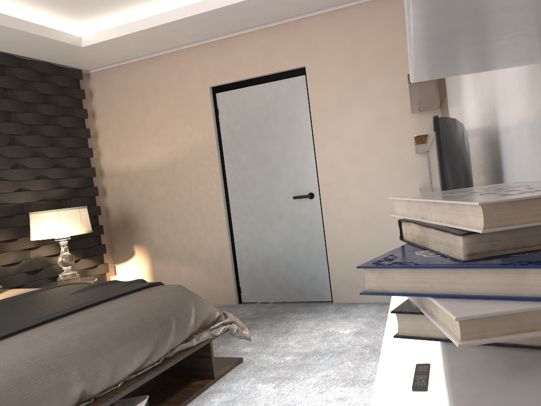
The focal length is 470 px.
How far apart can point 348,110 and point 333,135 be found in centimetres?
24

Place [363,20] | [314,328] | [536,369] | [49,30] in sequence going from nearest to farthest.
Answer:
[536,369], [314,328], [363,20], [49,30]

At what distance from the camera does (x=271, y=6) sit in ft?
12.4

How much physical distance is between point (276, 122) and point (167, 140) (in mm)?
1193

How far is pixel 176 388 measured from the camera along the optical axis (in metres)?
2.74

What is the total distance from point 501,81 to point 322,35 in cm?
330

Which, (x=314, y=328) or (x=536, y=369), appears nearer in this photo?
(x=536, y=369)

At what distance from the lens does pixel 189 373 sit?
2.88m

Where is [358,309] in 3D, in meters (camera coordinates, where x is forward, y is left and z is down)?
(3.87, -0.73, 0.88)

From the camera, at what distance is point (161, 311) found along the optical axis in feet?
8.51

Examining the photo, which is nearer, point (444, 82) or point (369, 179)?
point (444, 82)

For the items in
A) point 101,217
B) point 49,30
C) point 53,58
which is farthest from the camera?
point 101,217

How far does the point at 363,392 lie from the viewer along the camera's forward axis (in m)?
2.37

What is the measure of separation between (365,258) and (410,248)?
3.63 metres

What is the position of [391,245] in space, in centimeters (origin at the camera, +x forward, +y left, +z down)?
(389, -101, 36)

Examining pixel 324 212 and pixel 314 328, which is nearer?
pixel 314 328

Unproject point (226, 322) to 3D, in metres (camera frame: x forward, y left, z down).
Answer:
(2.92, 0.26, 0.72)

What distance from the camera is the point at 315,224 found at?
425 centimetres

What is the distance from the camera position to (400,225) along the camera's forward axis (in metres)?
0.52

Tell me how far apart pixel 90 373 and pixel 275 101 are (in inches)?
113

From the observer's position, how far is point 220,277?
4.71 metres

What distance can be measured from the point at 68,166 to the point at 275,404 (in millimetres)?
3425

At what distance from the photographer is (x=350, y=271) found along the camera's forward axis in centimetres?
407
